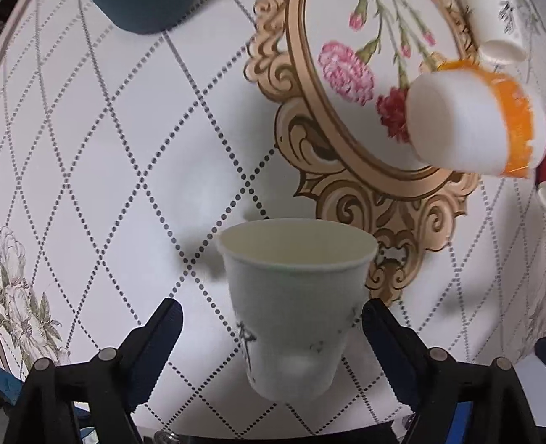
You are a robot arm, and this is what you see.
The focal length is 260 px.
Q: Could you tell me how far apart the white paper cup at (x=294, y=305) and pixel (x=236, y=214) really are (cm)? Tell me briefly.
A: Approximately 8.5 cm.
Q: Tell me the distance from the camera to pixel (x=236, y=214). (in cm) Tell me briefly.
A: 15.8 cm.
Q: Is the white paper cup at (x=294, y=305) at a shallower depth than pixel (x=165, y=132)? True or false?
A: true
